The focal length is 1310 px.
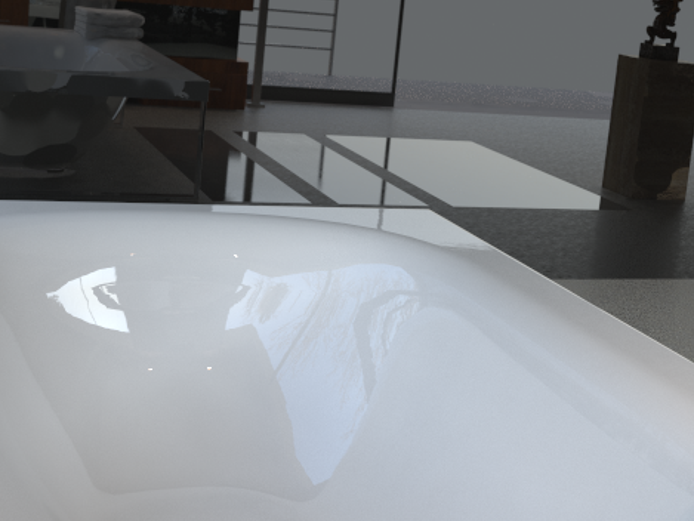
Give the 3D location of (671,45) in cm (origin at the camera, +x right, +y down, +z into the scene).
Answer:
(117, -77, 463)

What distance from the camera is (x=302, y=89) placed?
13.9 feet

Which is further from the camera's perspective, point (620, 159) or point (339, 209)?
point (620, 159)

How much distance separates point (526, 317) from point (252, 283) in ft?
2.33

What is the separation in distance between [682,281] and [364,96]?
1458mm

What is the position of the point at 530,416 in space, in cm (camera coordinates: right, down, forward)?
(31, 26, 223)

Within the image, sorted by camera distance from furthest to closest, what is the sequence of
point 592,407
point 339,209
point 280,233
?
point 339,209 > point 280,233 > point 592,407

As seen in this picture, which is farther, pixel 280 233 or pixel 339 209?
pixel 339 209

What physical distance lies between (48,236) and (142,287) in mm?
224

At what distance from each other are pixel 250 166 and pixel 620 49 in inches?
54.9

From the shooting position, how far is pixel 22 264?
2641mm

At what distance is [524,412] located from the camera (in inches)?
88.4

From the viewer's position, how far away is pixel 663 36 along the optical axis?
4.61 m

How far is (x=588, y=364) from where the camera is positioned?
2.15 meters

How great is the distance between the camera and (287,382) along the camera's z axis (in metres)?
2.80

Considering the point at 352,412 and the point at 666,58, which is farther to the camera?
the point at 666,58

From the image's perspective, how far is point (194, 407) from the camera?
2777 millimetres

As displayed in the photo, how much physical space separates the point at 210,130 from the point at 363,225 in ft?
4.47

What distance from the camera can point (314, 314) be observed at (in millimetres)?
2833

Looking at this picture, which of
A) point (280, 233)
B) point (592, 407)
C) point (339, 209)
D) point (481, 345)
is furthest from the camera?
point (339, 209)

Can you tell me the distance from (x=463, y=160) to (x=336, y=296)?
176 centimetres

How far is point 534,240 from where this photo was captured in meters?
4.65

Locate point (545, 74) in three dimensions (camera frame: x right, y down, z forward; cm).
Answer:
(69, -64, 450)
